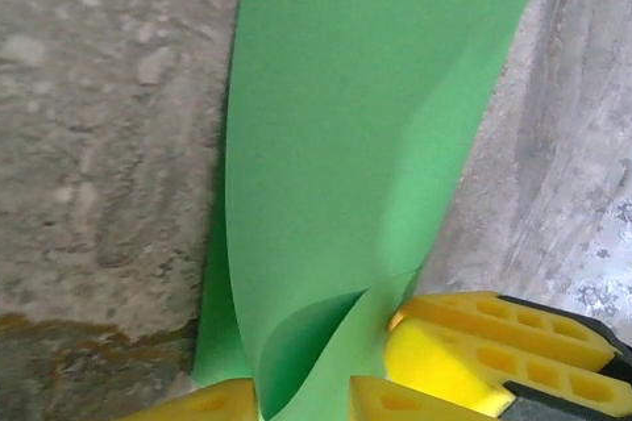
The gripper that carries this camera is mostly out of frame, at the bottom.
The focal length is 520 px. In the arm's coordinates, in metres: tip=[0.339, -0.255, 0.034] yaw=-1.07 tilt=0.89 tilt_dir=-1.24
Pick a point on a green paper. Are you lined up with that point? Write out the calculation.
Green paper: pixel (382, 3)
Spot straight below the gripper: (228, 354)
Gap right in the image ≈ 0.044 m
Gap up in the image ≈ 0.059 m
Image right, in the arm's axes = (cos(yaw), sin(yaw)) = (cos(-1.07), sin(-1.07)) = (0.480, -0.877)
Image up, in the arm's axes = (-sin(yaw), cos(yaw)) = (0.877, 0.480)
Move = gap right · image right + gap up · image up = 0.044 · (0.480, -0.877) + 0.059 · (0.877, 0.480) = (0.073, -0.010) m
New position = tip + move = (0.339, -0.255) + (0.073, -0.010) = (0.412, -0.265) m
Distance to move = √(0.073² + (-0.010)²) = 0.074 m
Lined up (within 0.02 m)? 0.074 ≥ 0.02, so no
